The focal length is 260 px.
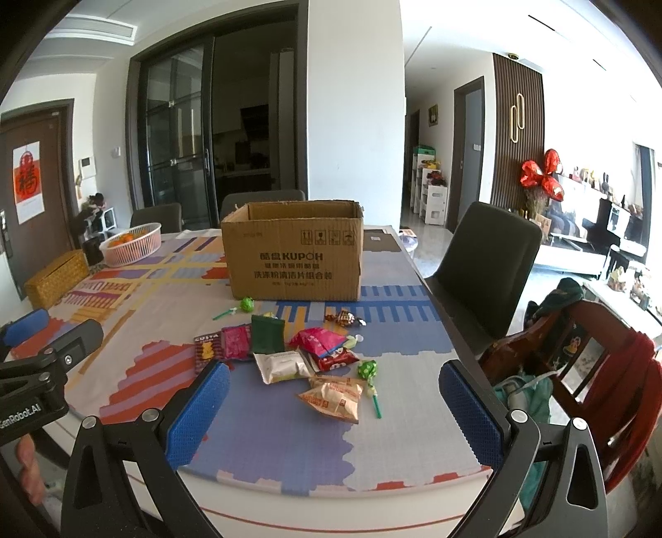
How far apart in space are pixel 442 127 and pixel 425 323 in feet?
13.199

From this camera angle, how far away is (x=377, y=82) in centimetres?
117.3

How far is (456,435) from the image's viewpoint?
215 millimetres

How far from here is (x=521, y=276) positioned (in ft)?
1.885

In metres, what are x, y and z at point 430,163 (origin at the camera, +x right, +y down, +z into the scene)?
(1.518, -1.925, 3.528)

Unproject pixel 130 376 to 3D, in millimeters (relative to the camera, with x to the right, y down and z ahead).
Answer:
(-300, 134, 267)

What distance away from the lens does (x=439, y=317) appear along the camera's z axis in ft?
1.320

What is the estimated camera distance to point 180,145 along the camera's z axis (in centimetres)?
148.7

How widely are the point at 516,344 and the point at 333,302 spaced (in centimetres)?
36.7

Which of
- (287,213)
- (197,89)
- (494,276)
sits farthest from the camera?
(197,89)

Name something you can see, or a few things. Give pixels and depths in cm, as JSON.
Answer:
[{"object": "chair", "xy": [488, 269], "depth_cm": 70.1}, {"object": "white packet", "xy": [281, 366], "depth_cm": 28.1}, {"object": "open cardboard box", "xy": [293, 258], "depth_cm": 40.5}, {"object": "tan packet", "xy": [333, 397], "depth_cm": 23.0}, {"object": "dark green packet", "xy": [268, 335], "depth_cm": 34.4}, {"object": "bench", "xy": [413, 467], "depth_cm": 18.8}]

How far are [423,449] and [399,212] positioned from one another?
1.553 meters

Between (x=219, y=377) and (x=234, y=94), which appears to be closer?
(x=219, y=377)

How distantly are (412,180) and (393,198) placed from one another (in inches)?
117.70

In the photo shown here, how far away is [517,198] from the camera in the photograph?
2073 millimetres

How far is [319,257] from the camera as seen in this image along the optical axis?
0.403m

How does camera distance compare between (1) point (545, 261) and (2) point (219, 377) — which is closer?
(2) point (219, 377)

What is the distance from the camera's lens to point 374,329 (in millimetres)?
384
